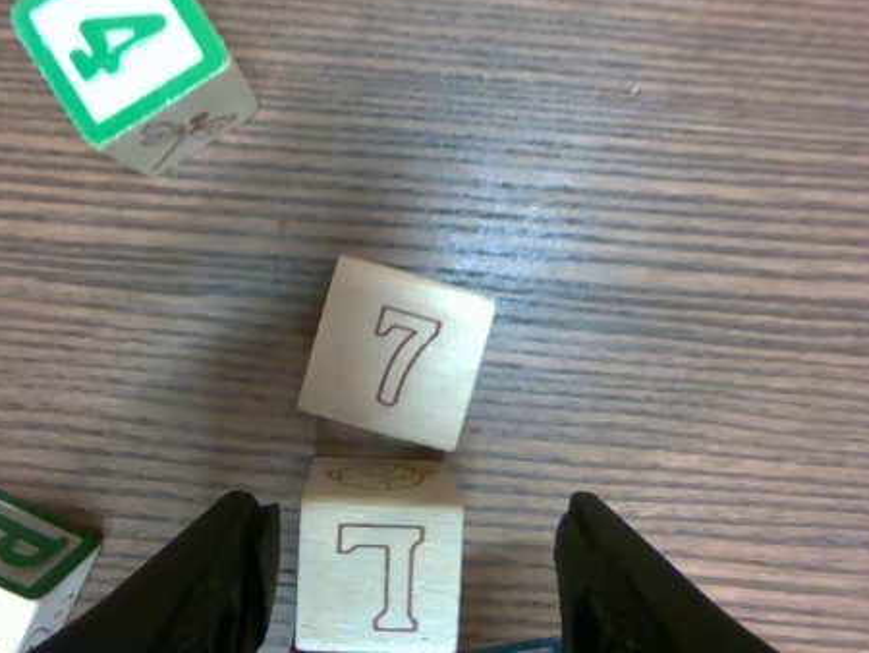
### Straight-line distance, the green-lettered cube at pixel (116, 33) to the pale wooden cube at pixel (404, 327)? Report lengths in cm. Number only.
7.4

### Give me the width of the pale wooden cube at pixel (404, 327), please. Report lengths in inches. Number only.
1.2

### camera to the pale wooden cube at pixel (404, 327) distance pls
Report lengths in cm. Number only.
11.4

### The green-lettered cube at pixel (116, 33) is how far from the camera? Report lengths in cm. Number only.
11.1

